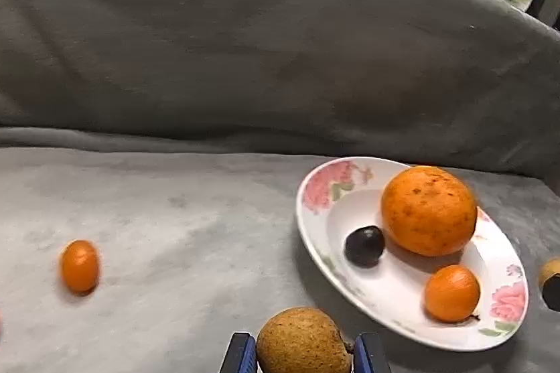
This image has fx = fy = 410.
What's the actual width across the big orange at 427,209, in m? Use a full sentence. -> To grasp the big orange at 427,209, the gripper must open about 0.068 m.
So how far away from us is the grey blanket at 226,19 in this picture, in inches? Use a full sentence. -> The grey blanket at 226,19 sits 9.7 in from the camera.
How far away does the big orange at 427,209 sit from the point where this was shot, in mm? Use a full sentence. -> The camera sees the big orange at 427,209 at a depth of 263 mm.
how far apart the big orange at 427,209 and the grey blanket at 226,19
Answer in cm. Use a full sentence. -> The big orange at 427,209 and the grey blanket at 226,19 are 18.7 cm apart.
